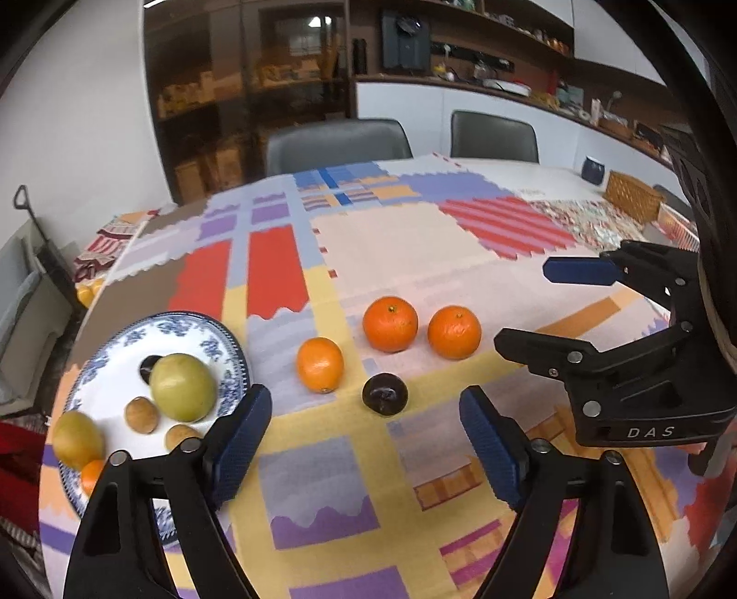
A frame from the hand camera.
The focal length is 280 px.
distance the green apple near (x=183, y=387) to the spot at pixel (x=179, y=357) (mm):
22
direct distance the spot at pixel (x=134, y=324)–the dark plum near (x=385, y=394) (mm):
259
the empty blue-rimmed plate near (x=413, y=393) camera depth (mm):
No empty blue-rimmed plate visible
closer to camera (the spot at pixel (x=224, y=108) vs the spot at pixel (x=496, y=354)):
spot at pixel (x=496, y=354)
